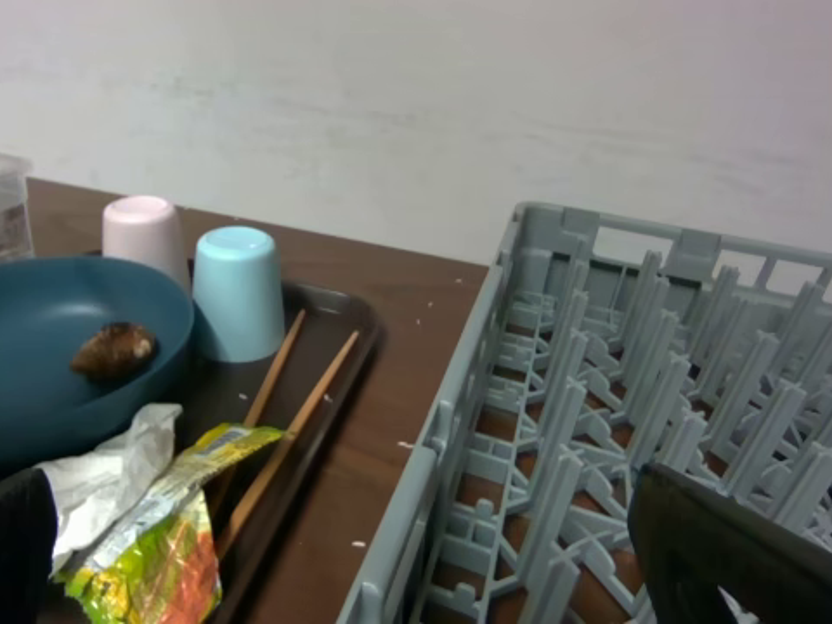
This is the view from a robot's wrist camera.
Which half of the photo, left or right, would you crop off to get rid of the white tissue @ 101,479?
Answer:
Left.
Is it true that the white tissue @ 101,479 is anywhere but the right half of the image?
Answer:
Yes.
